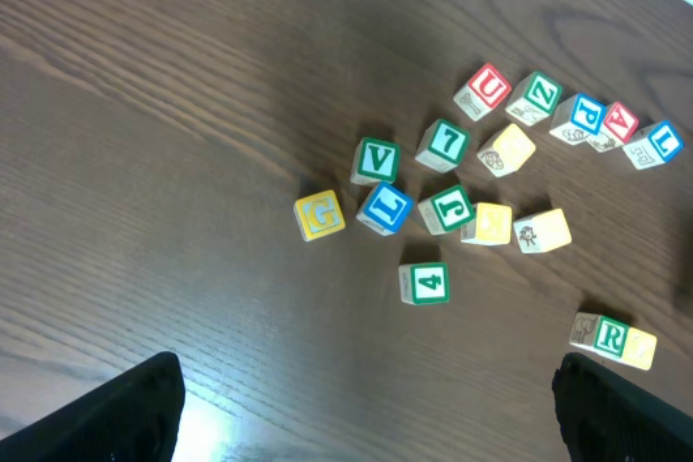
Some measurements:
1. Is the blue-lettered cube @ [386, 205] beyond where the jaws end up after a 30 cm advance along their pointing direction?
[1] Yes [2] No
2
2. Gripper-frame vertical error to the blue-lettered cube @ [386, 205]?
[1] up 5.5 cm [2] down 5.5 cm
2
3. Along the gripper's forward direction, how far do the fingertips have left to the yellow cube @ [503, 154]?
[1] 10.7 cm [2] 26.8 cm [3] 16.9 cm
2
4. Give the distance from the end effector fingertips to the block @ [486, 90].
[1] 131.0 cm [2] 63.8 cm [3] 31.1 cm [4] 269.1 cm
3
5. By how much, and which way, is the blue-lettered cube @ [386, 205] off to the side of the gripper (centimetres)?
right 1.6 cm
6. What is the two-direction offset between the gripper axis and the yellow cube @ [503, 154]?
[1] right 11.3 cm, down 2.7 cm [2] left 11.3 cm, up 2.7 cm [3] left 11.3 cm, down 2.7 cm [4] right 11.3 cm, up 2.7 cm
1
